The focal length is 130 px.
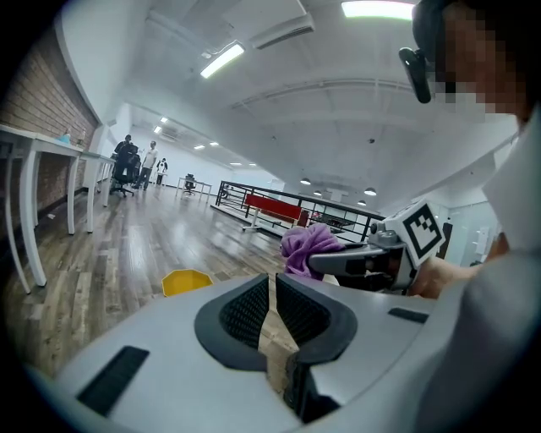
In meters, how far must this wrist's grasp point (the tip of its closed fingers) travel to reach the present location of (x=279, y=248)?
2.091

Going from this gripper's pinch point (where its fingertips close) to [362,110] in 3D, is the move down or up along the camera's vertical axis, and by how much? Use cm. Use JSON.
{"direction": "up", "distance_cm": 246.4}

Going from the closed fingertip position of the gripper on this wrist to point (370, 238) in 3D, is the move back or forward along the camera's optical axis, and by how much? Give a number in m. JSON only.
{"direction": "forward", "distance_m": 0.072}

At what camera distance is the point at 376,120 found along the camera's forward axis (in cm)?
216.4

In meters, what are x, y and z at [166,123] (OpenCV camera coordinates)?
(-4.396, -3.800, 3.821)

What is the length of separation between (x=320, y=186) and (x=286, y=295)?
609.9cm

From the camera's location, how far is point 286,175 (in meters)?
5.397

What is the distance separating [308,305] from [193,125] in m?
4.135

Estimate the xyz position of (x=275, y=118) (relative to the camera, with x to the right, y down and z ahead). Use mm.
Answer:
(149, -2876, 3390)

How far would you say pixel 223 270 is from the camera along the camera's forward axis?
3.524 ft

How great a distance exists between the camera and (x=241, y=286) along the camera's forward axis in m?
0.078

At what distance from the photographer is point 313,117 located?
2941 mm

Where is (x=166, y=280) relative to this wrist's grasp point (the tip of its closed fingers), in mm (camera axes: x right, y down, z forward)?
(-461, 241, 317)

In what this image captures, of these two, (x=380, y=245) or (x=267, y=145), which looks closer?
(x=380, y=245)

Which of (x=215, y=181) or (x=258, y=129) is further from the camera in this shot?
(x=215, y=181)

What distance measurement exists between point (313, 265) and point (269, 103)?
163.55 inches

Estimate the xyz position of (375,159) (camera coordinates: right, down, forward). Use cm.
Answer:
(339.0, -173.5, 328.4)

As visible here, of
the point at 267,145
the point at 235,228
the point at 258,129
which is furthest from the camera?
the point at 267,145

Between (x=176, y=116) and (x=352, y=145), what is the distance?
4.943 m

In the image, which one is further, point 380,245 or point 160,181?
point 160,181

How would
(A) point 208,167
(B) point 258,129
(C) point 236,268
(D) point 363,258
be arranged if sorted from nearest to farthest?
(D) point 363,258 < (C) point 236,268 < (B) point 258,129 < (A) point 208,167

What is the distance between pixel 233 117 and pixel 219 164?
2.649m

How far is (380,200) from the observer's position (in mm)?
4611

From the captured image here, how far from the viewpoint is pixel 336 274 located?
14.4 centimetres

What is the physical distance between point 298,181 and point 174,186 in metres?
5.714

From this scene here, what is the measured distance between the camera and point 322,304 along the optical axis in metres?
0.055

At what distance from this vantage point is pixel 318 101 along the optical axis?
94.90 inches
